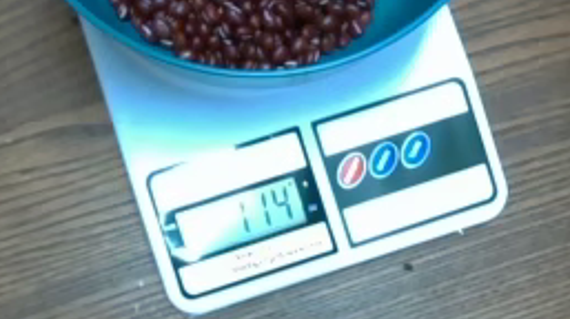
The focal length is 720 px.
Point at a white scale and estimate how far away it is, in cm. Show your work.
Pixel: (311, 171)
Endpoints: (129, 172), (471, 68)
Span in the image = sqrt((471 - 129)^2 + (172 - 68)^2) = 357 px
True span ≈ 15.1 cm
Distance = focal length * true span / span in the image = 720 * 15.1 / 357 = 30.5 cm
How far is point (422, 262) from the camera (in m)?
0.319
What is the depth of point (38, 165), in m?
0.321
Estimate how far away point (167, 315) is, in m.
0.315
